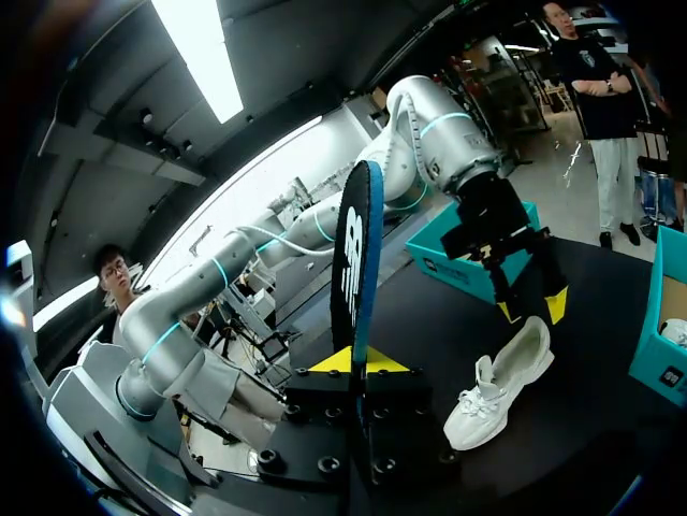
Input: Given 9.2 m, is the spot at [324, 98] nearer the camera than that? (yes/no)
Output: yes
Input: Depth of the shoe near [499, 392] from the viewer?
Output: 0.26 m
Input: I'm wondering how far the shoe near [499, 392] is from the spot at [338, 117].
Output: 5.35 m
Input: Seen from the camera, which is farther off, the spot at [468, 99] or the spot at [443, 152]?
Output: the spot at [468, 99]
